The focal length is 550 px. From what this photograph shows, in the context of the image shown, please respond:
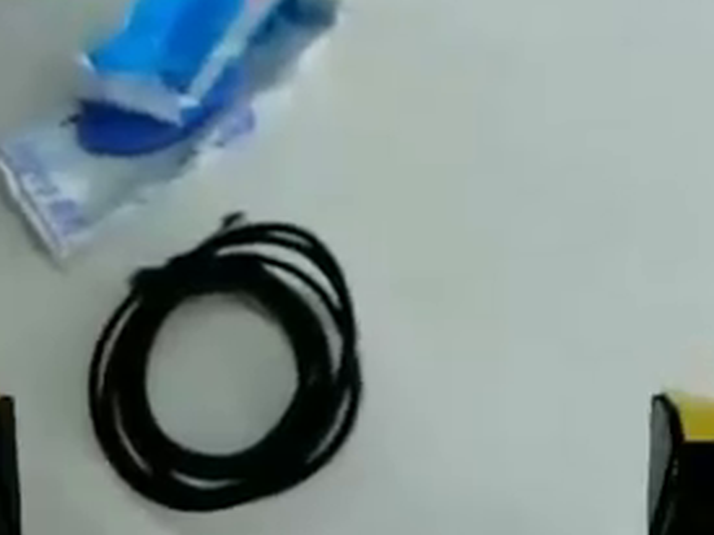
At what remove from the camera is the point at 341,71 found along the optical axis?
295 mm

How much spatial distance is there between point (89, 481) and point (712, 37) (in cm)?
41.6

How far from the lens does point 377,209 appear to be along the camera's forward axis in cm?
24.4

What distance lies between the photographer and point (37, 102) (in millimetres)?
318

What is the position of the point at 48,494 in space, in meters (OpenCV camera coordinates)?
(-0.122, 0.100, 0.188)

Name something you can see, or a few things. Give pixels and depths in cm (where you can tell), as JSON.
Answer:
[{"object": "flat clear pack", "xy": [97, 175]}, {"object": "white table", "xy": [681, 97], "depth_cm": 25.8}, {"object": "blue packet", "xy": [175, 32], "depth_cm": 27.8}, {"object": "coiled black cable", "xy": [227, 362]}]

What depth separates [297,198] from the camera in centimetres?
25.3

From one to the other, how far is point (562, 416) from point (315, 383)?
0.091m

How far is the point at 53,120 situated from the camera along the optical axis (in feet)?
0.956

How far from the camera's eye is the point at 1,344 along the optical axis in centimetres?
22.5

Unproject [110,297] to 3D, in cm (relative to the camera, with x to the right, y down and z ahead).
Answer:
(-11.1, 1.7, 23.5)

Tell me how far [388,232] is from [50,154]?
0.636 feet

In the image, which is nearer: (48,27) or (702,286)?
(702,286)

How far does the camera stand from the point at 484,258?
0.226m

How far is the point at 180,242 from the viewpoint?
9.70 inches

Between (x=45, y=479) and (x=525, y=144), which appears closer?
(x=45, y=479)

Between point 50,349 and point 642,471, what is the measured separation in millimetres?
248

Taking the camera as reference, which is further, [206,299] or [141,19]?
[141,19]
